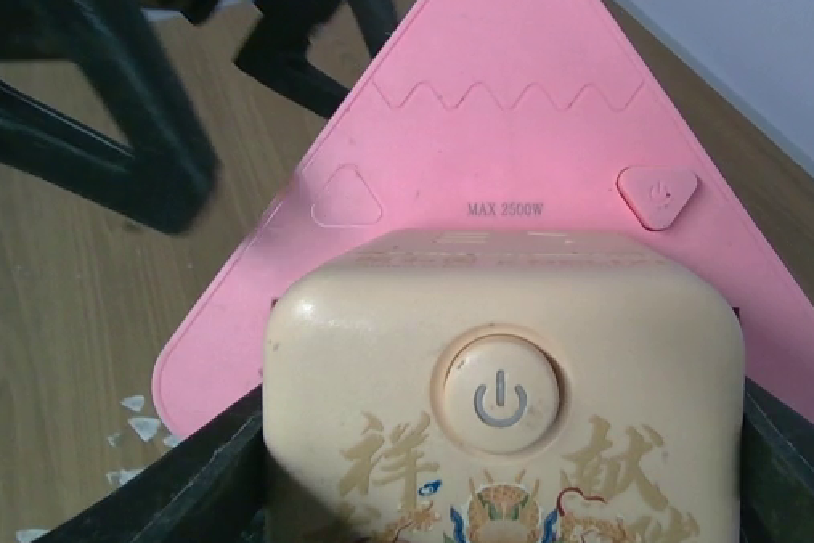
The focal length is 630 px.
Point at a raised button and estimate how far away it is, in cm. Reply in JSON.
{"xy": [659, 191], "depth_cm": 13.0}
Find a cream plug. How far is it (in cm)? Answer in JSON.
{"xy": [503, 449], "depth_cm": 7.1}
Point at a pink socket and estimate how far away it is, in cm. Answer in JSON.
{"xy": [511, 126], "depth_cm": 13.3}
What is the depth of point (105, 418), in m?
0.34
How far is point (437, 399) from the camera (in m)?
0.07
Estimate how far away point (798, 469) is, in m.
0.07
